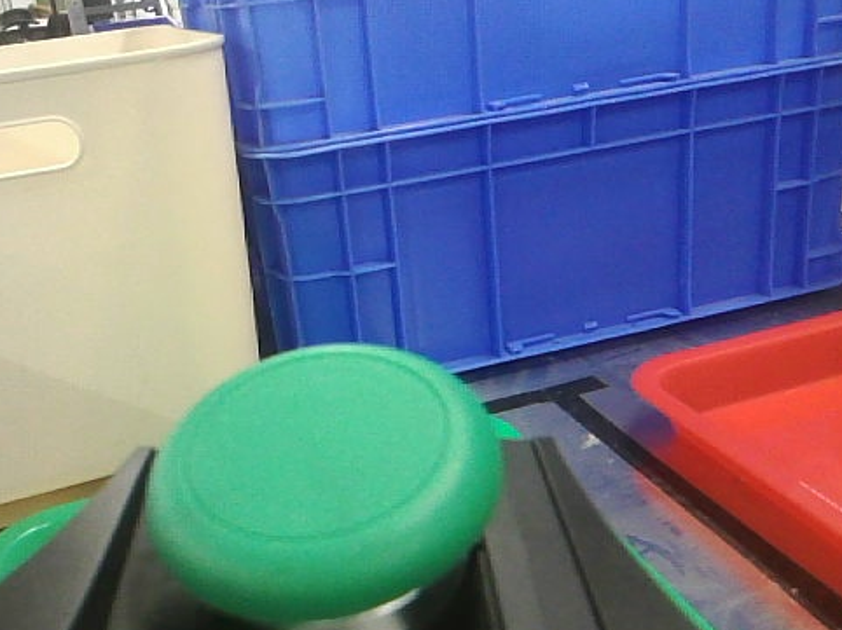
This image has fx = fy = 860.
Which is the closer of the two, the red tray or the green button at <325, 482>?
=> green button
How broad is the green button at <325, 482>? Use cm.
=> 3.6
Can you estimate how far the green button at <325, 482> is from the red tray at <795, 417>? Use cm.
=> 45.5
